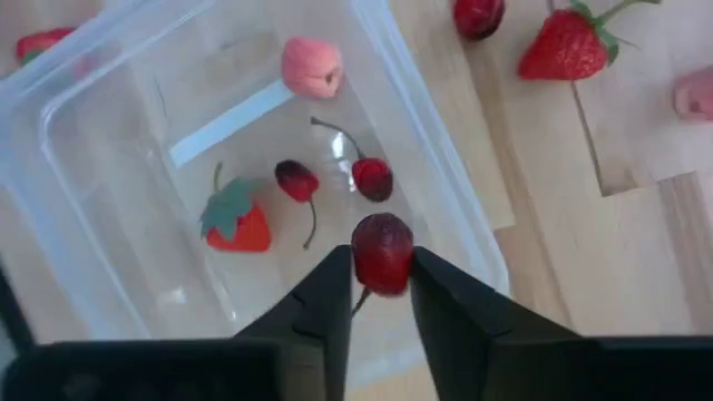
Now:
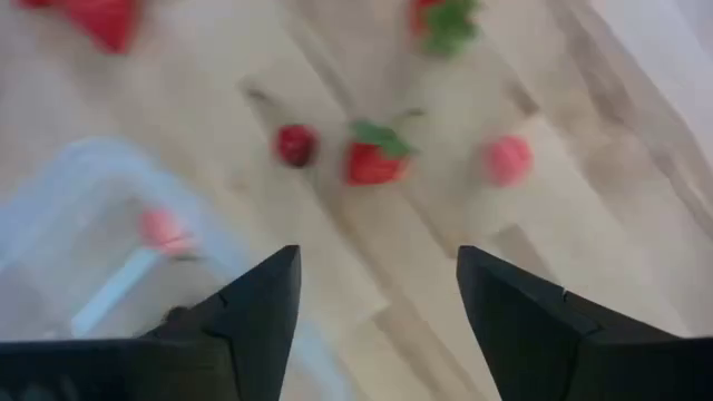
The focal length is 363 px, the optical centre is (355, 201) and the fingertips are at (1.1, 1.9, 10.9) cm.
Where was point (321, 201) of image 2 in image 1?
[475, 89]
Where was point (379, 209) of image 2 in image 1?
[538, 116]
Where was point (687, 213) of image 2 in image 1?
out of view
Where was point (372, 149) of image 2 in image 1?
[587, 28]
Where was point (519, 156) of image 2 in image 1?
out of view
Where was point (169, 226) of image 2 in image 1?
[325, 58]
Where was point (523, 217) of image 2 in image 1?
[706, 167]
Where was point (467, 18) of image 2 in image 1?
out of view
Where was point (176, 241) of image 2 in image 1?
[329, 78]
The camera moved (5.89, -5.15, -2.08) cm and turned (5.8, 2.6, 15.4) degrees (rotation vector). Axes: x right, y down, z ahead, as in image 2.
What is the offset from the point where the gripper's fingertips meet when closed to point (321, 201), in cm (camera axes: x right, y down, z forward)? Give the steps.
Same point in image 1: (475, 89)
Lens distortion: small
With the camera's turn undone = (475, 89) rotated by (-5.8, -2.6, -15.4) degrees = (426, 105)
Shift in x = 426 - 321 = 105 px
Pixels from centre = 426 - 355 = 71 px
Depth = (focal length * move right - pixels from centre * move ahead) / shift = (363 * 5.89 - 71 * (-2.08)) / 105 = (2138.07 - (-147.68)) / 105 = 2285.75 / 105 = 21.8 cm
Right of the camera = (x - centre x) * depth / focal length = (321 - 355) * 21.8 / 363 = -2.0 cm
Down from the camera = (y - centre y) * depth / focal length = (201 - 201) * 21.8 / 363 = 0.0 cm
From the fingertips = (right, down, depth) - fingertips = (-2.0, 0.0, 21.8) - (1.1, 1.9, 10.9) = (-3.1, -1.9, 10.9) cm
If I closed now, would that point be between the fingertips? no
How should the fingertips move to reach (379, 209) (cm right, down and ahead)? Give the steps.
Same point in image 1: (538, 116)
Lens distortion: small
With the camera's turn undone = (538, 116) rotated by (-5.8, -2.6, -15.4) degrees = (491, 114)
Shift in x = 491 - 379 = 112 px
Pixels from centre = 491 - 355 = 136 px
Depth = (focal length * move right - pixels from centre * move ahead) / shift = (363 * 5.89 - 136 * (-2.08)) / 112 = (2138.07 - (-282.88)) / 112 = 2420.95 / 112 = 21.6 cm
Right of the camera = (x - centre x) * depth / focal length = (379 - 355) * 21.6 / 363 = 1.4 cm
Down from the camera = (y - centre y) * depth / focal length = (209 - 201) * 21.6 / 363 = 0.5 cm
From the fingertips = (right, down, depth) - fingertips = (1.4, 0.5, 21.6) - (1.1, 1.9, 10.9) = (0.3, -1.4, 10.7) cm
If I closed now, would that point be between the fingertips? no
